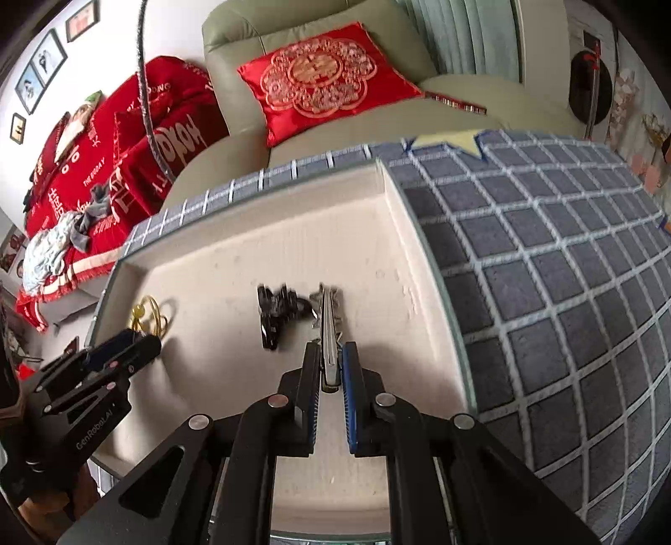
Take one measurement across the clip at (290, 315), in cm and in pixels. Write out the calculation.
True size ~ 3.2 cm
Endpoints: (259, 318), (314, 313)
Size in pixels = sqrt((314 - 259)**2 + (318 - 313)**2) = 55 px
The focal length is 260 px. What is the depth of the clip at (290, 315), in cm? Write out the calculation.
Depth = focal length * true size / size in pixels = 260 * 3.2 / 55 = 15.1 cm
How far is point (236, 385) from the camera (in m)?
0.140
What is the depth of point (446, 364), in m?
0.105
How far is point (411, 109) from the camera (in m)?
0.443
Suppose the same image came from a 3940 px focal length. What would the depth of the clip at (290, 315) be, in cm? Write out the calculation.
Depth = focal length * true size / size in pixels = 3940 * 3.2 / 55 = 229.2 cm
